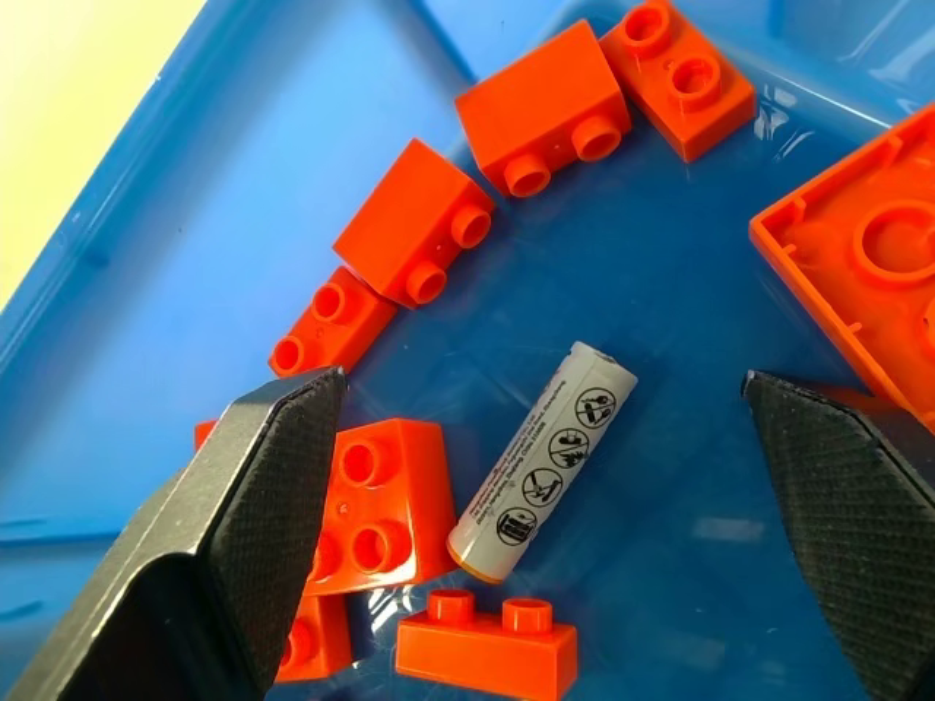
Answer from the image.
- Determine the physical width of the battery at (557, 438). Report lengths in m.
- Around 0.013m across.
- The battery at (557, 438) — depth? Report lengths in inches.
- The camera is 4.2in from the battery at (557, 438).
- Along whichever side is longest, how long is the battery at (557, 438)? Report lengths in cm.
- It's about 4.8cm long.
